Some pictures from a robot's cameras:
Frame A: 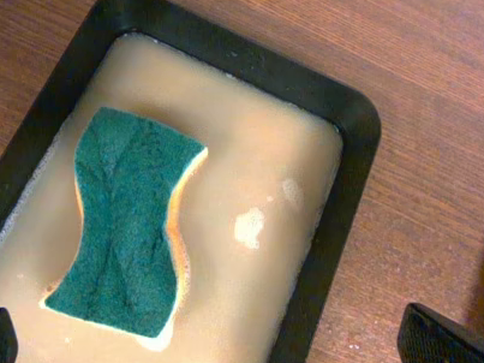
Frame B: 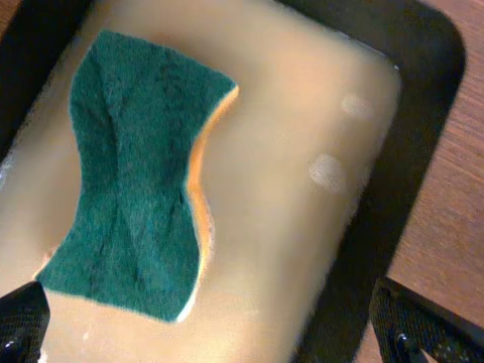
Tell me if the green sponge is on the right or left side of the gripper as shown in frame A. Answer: left
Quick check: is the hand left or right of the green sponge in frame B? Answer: right
